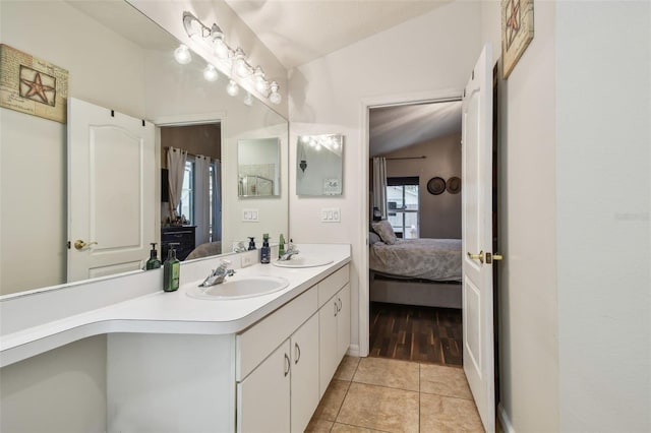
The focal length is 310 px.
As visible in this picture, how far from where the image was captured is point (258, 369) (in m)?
1.09

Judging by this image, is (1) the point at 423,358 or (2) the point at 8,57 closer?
(2) the point at 8,57

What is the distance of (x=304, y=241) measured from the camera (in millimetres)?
2611

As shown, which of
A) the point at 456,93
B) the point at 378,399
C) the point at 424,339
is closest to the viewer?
the point at 378,399

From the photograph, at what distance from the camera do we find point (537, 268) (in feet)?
3.88

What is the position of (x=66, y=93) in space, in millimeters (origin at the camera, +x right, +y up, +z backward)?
(-851, 406, -1012)

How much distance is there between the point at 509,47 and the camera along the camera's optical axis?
1468 mm

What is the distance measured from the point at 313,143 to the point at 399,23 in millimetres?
1130

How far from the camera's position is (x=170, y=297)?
1257 mm

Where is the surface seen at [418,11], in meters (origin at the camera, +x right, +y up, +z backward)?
(0.69, 1.53, -2.29)

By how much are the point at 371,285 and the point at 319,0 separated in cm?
295

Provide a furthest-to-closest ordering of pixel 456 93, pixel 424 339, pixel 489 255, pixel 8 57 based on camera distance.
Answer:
pixel 424 339
pixel 456 93
pixel 489 255
pixel 8 57

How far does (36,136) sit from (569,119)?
166cm

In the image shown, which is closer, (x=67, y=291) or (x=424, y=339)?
(x=67, y=291)

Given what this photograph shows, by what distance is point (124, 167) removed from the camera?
4.00ft

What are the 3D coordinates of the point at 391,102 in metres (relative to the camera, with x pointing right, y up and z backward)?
(0.52, 0.90, -2.43)

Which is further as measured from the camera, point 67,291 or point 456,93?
point 456,93

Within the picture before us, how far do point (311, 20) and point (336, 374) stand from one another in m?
2.50

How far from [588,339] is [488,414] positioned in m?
0.82

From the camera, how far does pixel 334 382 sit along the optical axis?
6.95 feet

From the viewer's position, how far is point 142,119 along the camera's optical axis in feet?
4.25

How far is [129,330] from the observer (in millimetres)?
978

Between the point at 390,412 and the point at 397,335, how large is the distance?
3.93 feet
